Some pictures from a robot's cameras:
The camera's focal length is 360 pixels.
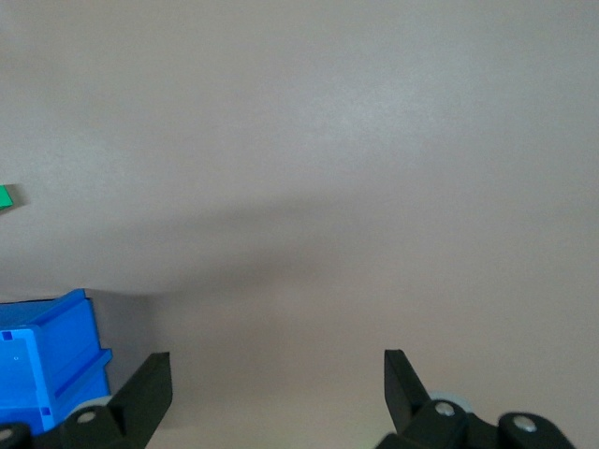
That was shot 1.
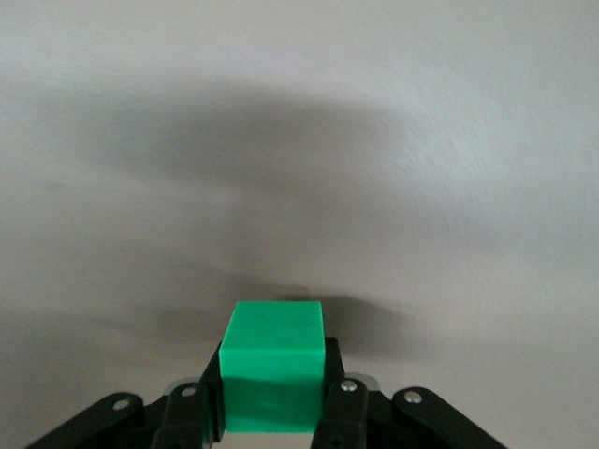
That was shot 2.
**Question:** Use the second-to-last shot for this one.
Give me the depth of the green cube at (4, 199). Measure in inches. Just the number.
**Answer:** 23.1

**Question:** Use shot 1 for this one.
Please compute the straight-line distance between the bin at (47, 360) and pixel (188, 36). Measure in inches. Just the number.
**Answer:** 20.1

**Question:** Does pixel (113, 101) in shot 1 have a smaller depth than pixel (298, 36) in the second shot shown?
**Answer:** no

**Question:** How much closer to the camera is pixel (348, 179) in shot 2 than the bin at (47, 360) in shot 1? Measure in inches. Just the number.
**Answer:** 13.9

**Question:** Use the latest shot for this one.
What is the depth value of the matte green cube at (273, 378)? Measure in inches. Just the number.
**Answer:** 4.8

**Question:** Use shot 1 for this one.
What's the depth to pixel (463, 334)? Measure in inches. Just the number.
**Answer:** 23.9

